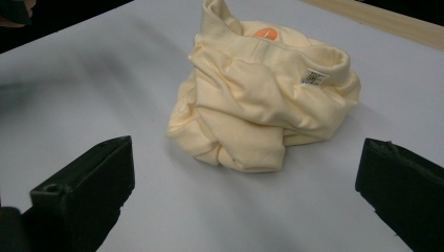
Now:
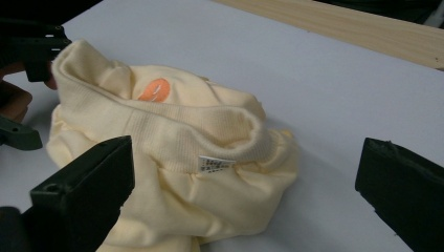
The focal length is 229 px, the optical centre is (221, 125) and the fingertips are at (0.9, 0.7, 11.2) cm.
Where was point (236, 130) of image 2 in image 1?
[328, 60]
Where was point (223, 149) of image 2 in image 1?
[323, 66]
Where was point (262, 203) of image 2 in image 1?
[337, 111]
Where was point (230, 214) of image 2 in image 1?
[318, 112]
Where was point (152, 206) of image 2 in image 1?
[274, 94]
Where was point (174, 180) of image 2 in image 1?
[284, 85]
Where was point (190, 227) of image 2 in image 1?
[291, 116]
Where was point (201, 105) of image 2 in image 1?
[299, 46]
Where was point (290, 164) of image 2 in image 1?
[354, 94]
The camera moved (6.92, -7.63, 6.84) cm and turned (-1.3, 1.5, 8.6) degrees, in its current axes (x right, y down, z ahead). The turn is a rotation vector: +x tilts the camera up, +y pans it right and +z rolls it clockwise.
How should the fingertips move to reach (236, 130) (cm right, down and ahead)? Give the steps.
Match in image 1: (328, 60)
Lens distortion: small
With the camera's turn undone = (328, 60) rotated by (1.3, -1.5, -8.6) degrees = (310, 40)
Parallax in y = 40 - 130 = -90 px
Pixels from centre = 40 - 125 = -85 px
Depth = (focal length * move down - pixels from centre * move ahead) / parallax = (229 * (-7.63) - (-85) * 6.84) / (-90) = (-1747.27 - (-581.4)) / (-90) = -1165.87 / (-90) = 13.0 cm
Right of the camera = (x - centre x) * depth / focal length = (236 - 221) * 13.0 / 229 = 0.9 cm
Down from the camera = (y - centre y) * depth / focal length = (130 - 125) * 13.0 / 229 = 0.3 cm
From the fingertips = (right, down, depth) - fingertips = (0.9, 0.3, 13.0) - (0.9, 0.7, 11.2) = (0.0, -0.4, 1.8) cm
If I closed now, would that point be between the fingertips? no
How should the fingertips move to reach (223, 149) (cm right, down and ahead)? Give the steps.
Match in image 1: (323, 66)
Lens distortion: small
With the camera's turn undone = (323, 66) rotated by (1.3, -1.5, -8.6) degrees = (306, 47)
Parallax in y = 47 - 149 = -102 px
Pixels from centre = 47 - 125 = -78 px
Depth = (focal length * move down - pixels from centre * move ahead) / parallax = (229 * (-7.63) - (-78) * 6.84) / (-102) = (-1747.27 - (-533.52)) / (-102) = -1213.75 / (-102) = 11.9 cm
Right of the camera = (x - centre x) * depth / focal length = (223 - 221) * 11.9 / 229 = 0.1 cm
Down from the camera = (y - centre y) * depth / focal length = (149 - 125) * 11.9 / 229 = 1.2 cm
From the fingertips = (right, down, depth) - fingertips = (0.1, 1.2, 11.9) - (0.9, 0.7, 11.2) = (-0.8, 0.5, 0.7) cm
If I closed now, would that point be between the fingertips? maybe
